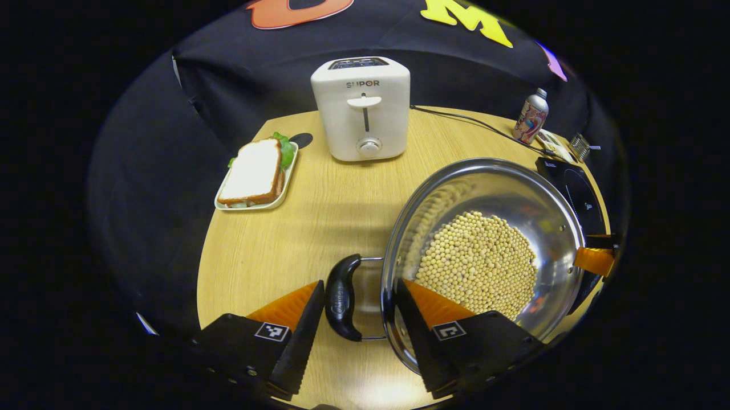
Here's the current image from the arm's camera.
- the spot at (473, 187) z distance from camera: 180 mm
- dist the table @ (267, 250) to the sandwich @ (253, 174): 126 mm
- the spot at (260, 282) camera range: 181 mm
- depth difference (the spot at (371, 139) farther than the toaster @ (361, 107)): 50 mm
